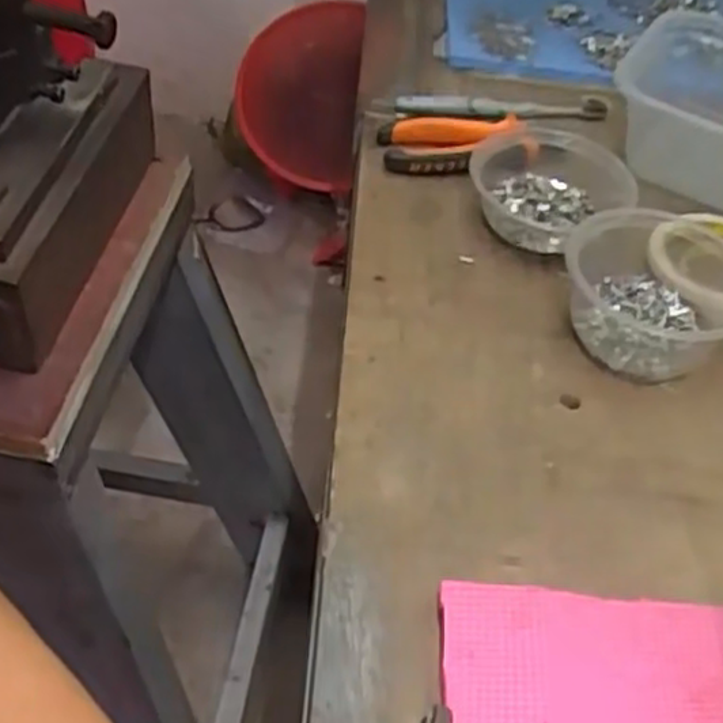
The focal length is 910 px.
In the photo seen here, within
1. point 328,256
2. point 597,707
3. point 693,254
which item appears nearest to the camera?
point 597,707

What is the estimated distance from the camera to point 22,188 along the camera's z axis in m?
0.560

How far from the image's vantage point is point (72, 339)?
23.47 inches

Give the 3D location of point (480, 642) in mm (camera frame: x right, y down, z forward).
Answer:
(55, 129, 424)

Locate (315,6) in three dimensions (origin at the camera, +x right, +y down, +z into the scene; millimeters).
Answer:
(-80, -620, 1578)

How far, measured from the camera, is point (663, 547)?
0.479m

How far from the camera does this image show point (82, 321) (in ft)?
1.996

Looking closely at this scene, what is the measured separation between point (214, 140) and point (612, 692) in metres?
1.560

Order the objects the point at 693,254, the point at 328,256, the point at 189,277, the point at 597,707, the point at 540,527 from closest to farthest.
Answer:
the point at 597,707 → the point at 540,527 → the point at 693,254 → the point at 189,277 → the point at 328,256

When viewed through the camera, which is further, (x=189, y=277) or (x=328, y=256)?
(x=328, y=256)

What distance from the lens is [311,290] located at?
157.9 cm

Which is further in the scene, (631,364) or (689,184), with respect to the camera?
(689,184)

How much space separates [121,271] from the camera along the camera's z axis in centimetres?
63.0

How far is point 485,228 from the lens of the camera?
0.637m

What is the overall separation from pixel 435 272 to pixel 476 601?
241 millimetres

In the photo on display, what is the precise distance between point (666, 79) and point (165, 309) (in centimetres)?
48.6

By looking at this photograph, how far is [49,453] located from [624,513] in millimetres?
330

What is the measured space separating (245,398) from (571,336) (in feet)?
1.449

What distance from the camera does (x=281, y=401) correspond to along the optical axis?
1439 mm

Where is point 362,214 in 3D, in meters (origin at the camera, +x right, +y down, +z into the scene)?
(0.001, -0.106, 0.654)

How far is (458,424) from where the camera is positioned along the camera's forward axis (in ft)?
1.712

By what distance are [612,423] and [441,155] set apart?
0.816ft

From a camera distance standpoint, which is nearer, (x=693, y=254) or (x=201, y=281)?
(x=693, y=254)
